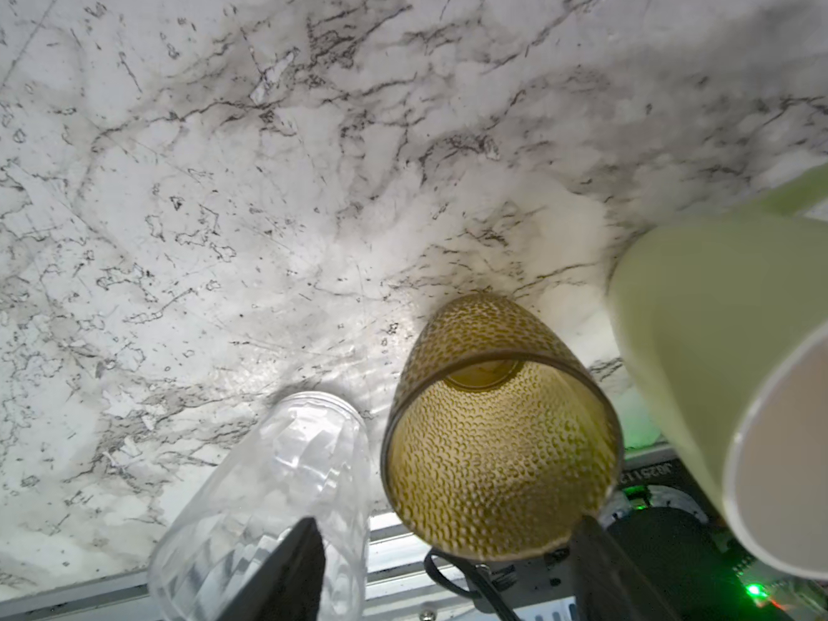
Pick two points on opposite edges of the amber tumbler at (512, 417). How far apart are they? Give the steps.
True size ≈ 7.2 cm
Opposite edges: (405, 525), (574, 356)
Apparent size = √((574 − 405)² + (525 − 356)²) = 239 px
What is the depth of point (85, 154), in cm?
16.7
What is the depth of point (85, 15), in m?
0.15
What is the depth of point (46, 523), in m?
0.23
